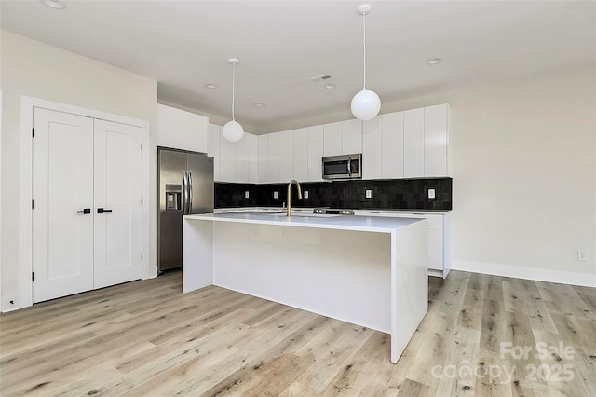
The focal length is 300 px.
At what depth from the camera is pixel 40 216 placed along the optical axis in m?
2.93

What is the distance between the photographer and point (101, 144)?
337 cm

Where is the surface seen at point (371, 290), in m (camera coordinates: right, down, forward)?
(0.58, 0.73, 2.37)

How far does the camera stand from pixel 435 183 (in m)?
4.45

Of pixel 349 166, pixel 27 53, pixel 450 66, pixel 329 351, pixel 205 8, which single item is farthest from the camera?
pixel 349 166

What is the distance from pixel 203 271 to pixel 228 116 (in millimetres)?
3429

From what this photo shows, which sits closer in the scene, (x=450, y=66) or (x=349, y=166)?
(x=450, y=66)

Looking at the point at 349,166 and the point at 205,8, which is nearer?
the point at 205,8

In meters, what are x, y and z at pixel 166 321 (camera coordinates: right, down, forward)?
(-1.10, 1.02, 2.50)

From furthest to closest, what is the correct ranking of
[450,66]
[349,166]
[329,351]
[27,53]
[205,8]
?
[349,166]
[450,66]
[27,53]
[205,8]
[329,351]

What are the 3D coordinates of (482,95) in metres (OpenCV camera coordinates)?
(2.53, -1.41, 4.09)

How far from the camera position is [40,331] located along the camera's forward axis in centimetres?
232

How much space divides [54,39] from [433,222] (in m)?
4.62

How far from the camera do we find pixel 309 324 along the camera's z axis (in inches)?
95.7

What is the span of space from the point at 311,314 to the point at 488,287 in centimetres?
221

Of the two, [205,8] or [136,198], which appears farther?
[136,198]

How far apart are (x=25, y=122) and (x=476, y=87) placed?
525cm

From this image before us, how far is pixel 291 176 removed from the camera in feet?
18.4

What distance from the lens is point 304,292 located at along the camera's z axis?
274 cm

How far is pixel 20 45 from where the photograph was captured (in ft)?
9.16

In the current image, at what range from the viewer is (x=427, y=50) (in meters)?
3.06

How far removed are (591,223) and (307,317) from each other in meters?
3.52

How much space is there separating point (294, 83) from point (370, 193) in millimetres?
2210
